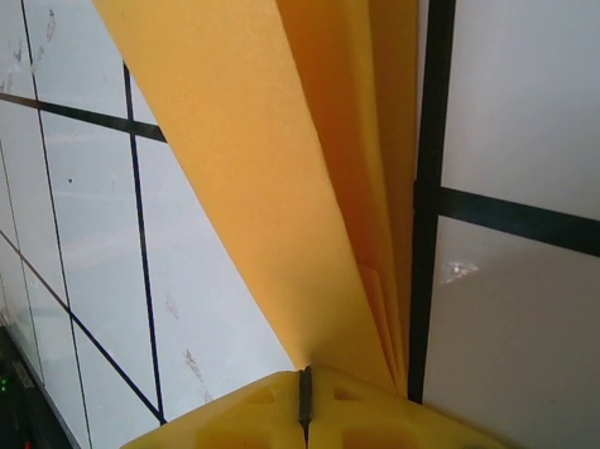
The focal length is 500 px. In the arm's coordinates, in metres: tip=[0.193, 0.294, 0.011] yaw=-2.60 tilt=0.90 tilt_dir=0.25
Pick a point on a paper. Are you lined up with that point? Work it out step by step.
Paper: at (262, 23)
Where the gripper would land if lowered straight down: (325, 389)
Gap right in the image ~ 0.013 m, after correcting for the viewing angle (in raw pixels, the point is left of the landing spot)
Gap up in the image ~ 0.063 m
Image right, in the arm's axes = (cos(yaw), sin(yaw)) = (cos(-2.60), sin(-2.60)) = (-0.857, -0.516)
Image up, in the arm's axes = (-sin(yaw), cos(yaw)) = (0.516, -0.857)
Move = gap right * image right + gap up * image up = 0.013 * (-0.857, -0.516) + 0.063 * (0.516, -0.857) = (0.021, -0.061) m
New position = tip + move = (0.193, 0.294) + (0.021, -0.061) = (0.214, 0.233) m
Length of the move = sqrt(0.021**2 + (-0.061)**2) = 0.065 m
Lined up (within 0.02 m)? 0.065 >= 0.02, so no
